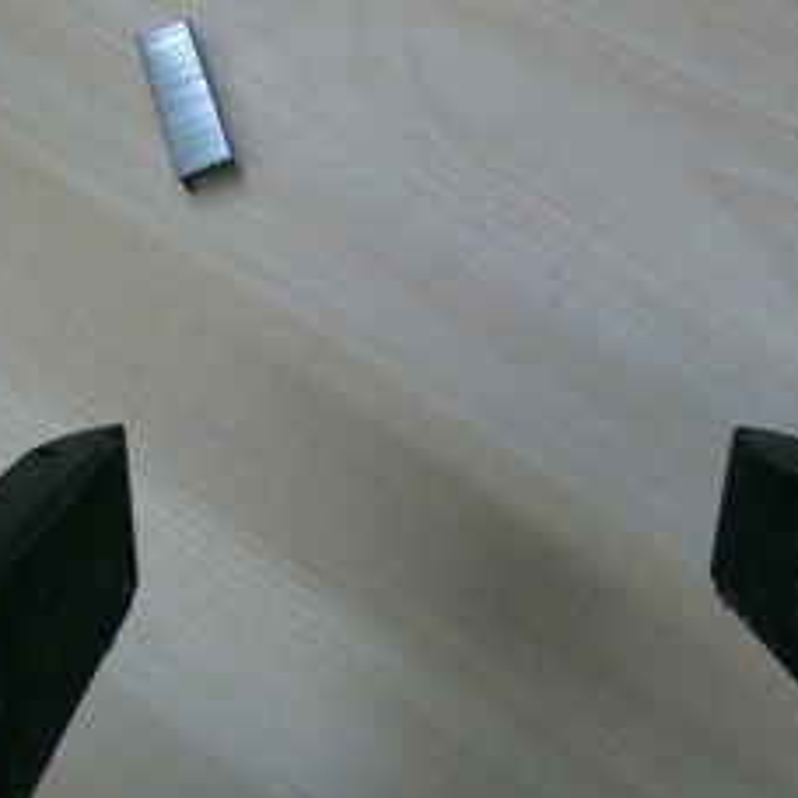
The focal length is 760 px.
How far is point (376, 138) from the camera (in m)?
0.16
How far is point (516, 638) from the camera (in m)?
0.14
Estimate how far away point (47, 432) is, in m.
0.16
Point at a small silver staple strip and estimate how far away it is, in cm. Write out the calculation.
Pixel: (197, 141)
Edge pixels: (159, 109), (213, 92)
Size in the image = sqrt((213 - 159)**2 + (109 - 92)**2) = 57 px
Actual size ~ 1.2 cm
Distance = focal length * actual size / size in the image = 760 * 1.2 / 57 = 16.0 cm
